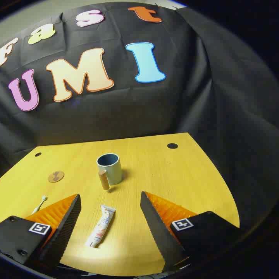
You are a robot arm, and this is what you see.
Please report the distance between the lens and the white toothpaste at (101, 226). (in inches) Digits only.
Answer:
9
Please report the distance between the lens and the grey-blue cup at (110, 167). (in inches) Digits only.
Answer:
15
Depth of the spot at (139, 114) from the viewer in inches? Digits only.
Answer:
27
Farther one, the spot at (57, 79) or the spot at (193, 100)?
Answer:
spot at (193, 100)
